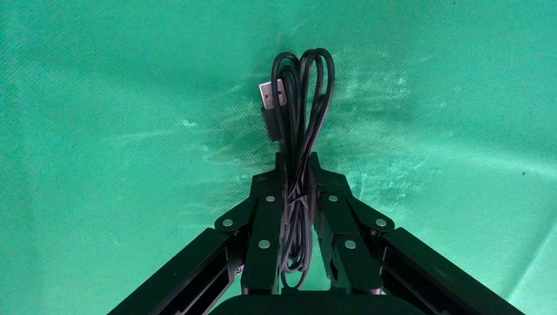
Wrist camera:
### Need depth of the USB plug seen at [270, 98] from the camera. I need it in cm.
14.9 cm.

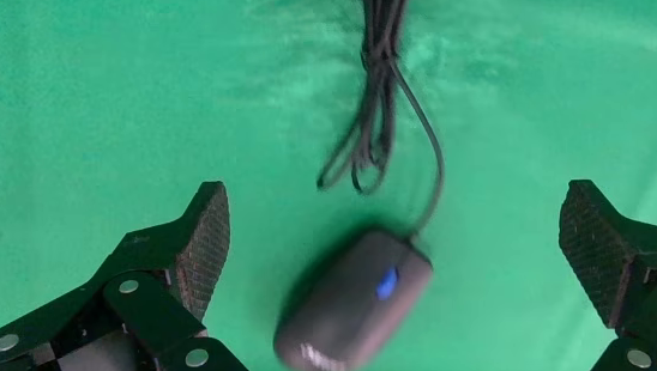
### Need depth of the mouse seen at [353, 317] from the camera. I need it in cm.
26.9 cm.

